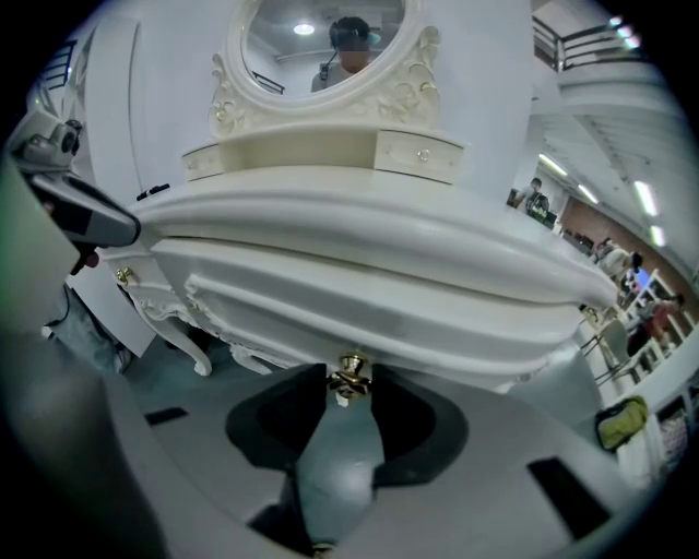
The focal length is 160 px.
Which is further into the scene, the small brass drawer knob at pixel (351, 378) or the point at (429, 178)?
The point at (429, 178)

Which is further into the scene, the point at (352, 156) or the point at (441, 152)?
The point at (352, 156)

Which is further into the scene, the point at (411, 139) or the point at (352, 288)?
The point at (411, 139)

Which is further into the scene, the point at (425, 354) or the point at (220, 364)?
The point at (220, 364)

